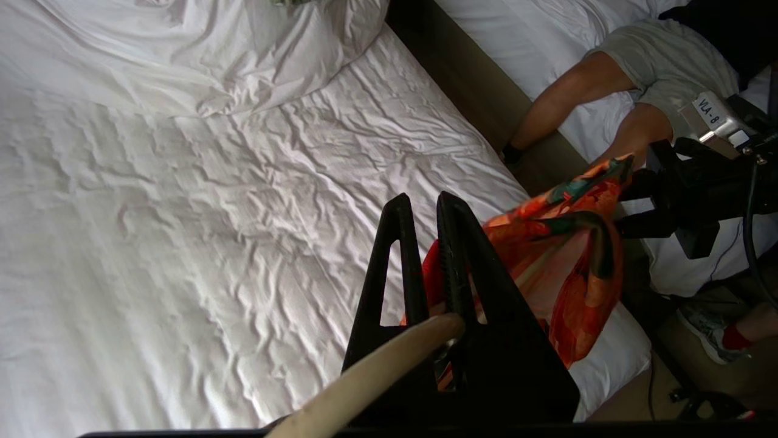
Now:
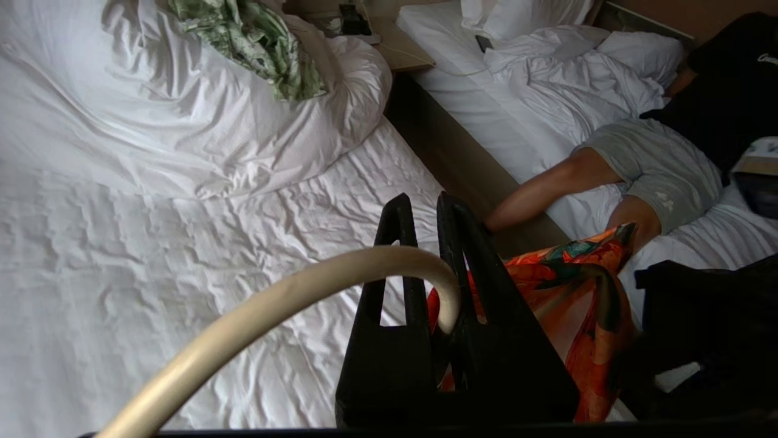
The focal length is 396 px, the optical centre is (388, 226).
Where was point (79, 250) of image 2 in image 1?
[89, 172]
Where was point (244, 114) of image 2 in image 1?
[239, 21]
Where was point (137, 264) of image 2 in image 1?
[148, 183]
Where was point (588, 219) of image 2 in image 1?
[598, 128]
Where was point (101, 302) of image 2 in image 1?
[119, 221]
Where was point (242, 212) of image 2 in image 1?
[246, 128]
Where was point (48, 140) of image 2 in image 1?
[35, 55]
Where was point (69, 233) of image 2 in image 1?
[76, 154]
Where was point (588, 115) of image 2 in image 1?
[603, 16]
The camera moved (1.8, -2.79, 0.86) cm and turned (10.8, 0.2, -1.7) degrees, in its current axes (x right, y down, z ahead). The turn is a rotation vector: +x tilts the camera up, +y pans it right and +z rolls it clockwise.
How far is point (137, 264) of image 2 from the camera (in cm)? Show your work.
In image 1: (148, 183)
Lens distortion: small
Corrected for the turn = (148, 183) rotated by (-10.8, -0.2, 1.7) degrees = (147, 251)
Parallax in y = 251 - 264 = -13 px
Pixels from centre = 251 - 226 = 25 px
Depth = (focal length * move down - pixels from centre * move ahead) / parallax = (396 * (-2.79) - 25 * 0.86) / (-13) = (-1104.84 - 21.5) / (-13) = -1126.34 / (-13) = 86.6 cm
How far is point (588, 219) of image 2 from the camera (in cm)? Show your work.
In image 1: (598, 128)
Lens distortion: small
Corrected for the turn = (598, 128) rotated by (-10.8, -0.2, 1.7) degrees = (592, 211)
Parallax in y = 211 - 219 = -8 px, too small to triangulate
Depth by eye ≈ 143.3 cm
